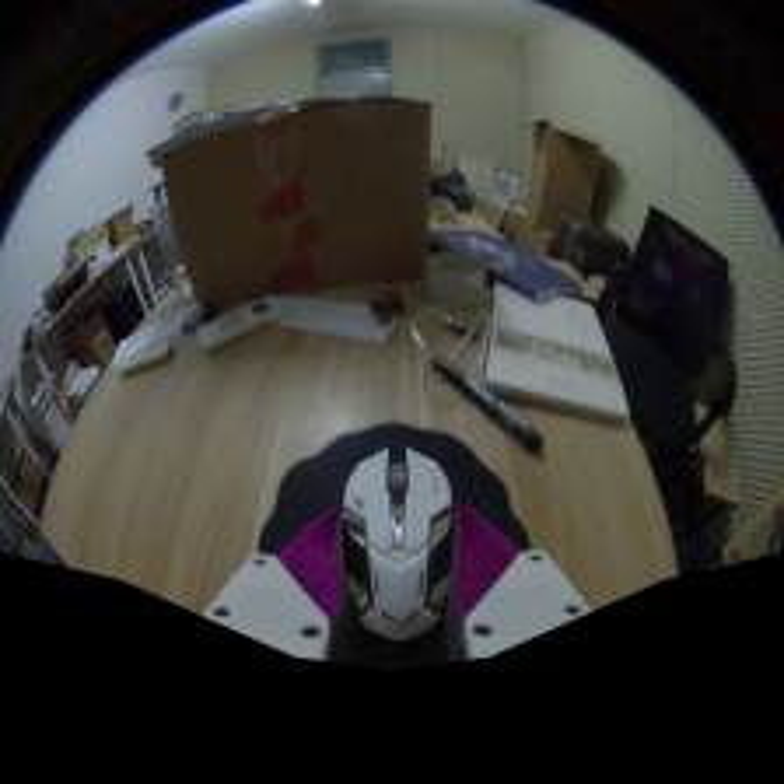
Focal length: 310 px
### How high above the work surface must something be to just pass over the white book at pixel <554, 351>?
0.017 m

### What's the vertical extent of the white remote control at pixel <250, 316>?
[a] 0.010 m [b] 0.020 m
[b] 0.020 m

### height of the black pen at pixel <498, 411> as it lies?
0.016 m

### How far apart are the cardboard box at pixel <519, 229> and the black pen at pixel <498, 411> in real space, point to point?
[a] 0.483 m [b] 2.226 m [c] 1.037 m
[b] 2.226 m

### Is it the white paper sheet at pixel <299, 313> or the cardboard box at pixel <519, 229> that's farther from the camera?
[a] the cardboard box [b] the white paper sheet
[a] the cardboard box

